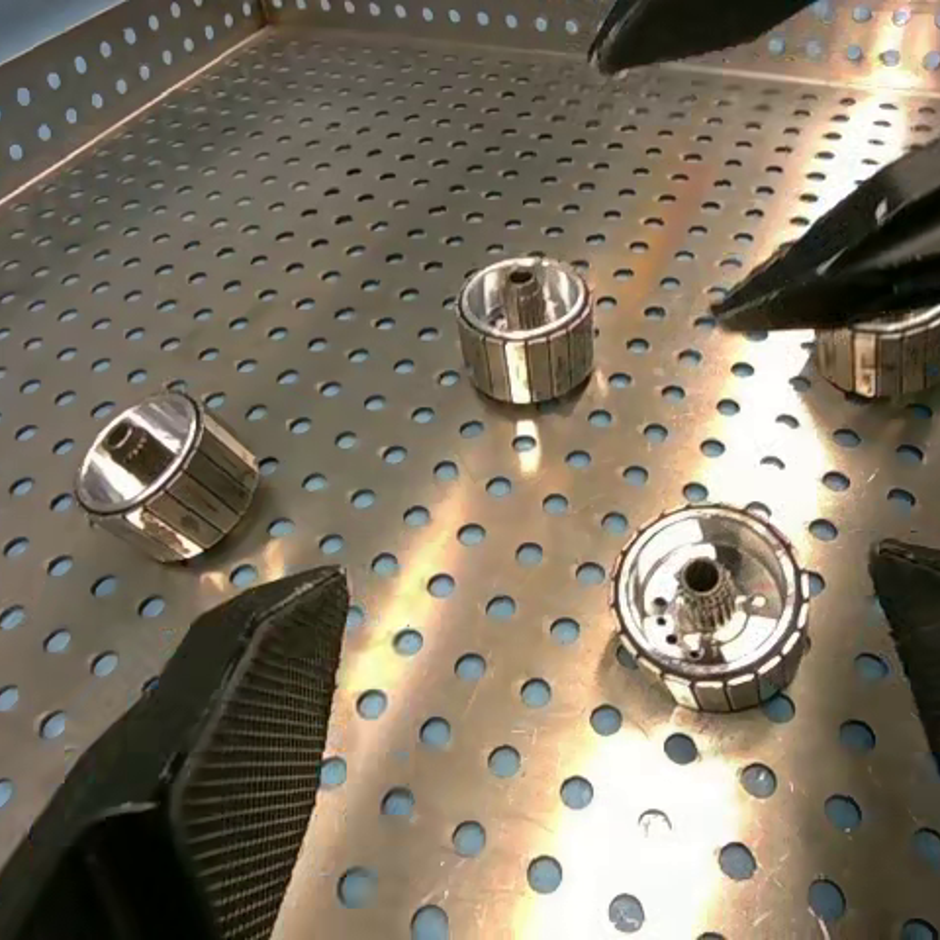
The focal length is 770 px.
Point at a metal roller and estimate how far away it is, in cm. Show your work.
Location: (523, 312)
Opposite edges: (459, 329), (592, 329)
Apparent span = 592 − 459 = 133 px
True span ≈ 3.5 cm
Depth = focal length × true span / apparent span = 770 × 3.5 / 133 = 20.3 cm
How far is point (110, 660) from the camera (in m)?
0.176
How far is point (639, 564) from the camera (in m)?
0.151
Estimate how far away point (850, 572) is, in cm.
17.1
